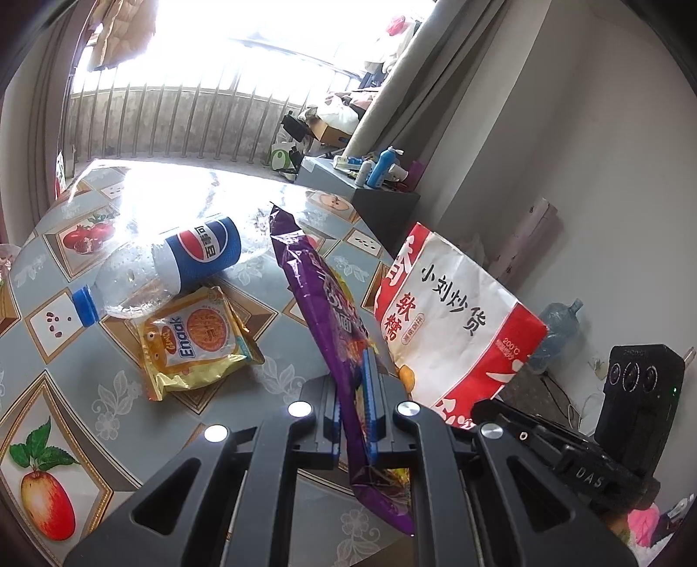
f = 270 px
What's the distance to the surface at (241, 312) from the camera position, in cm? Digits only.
25.0
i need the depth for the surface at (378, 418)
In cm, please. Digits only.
7.6
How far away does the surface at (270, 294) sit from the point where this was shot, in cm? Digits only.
28.5
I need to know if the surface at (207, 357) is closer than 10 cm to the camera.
nope
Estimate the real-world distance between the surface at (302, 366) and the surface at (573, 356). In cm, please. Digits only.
174.0
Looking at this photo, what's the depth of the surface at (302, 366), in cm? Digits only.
23.4
